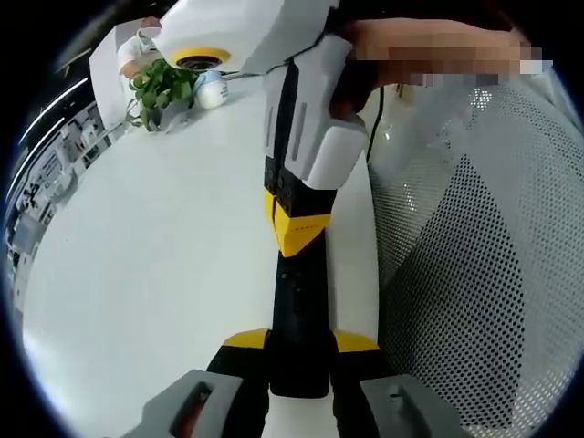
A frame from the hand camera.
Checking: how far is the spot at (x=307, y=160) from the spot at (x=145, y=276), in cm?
19.2 centimeters
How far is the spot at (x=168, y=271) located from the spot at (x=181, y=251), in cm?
2.5 centimeters
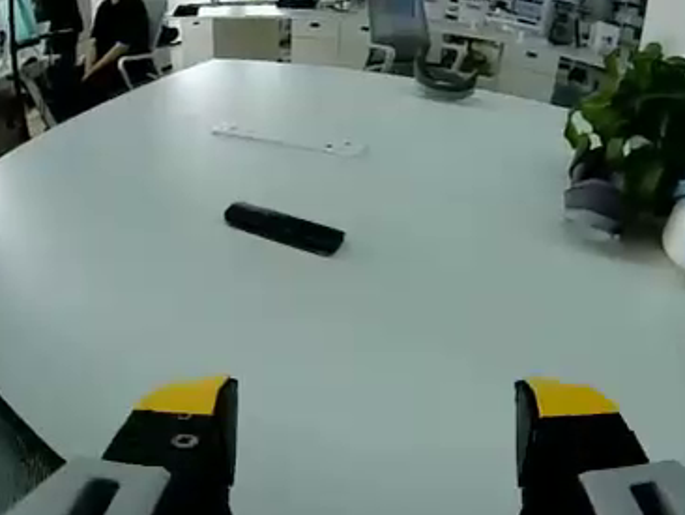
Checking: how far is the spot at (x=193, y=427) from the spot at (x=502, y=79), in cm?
279.9 centimeters
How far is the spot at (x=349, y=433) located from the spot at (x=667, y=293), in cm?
42.0 centimeters
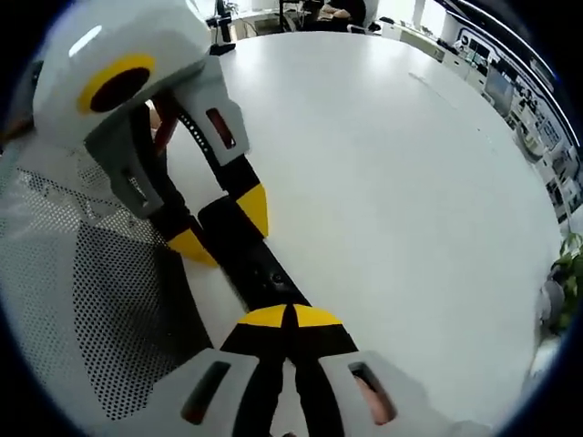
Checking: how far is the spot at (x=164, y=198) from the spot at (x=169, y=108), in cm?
5.5 centimeters
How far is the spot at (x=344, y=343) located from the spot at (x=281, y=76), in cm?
37.9 centimeters
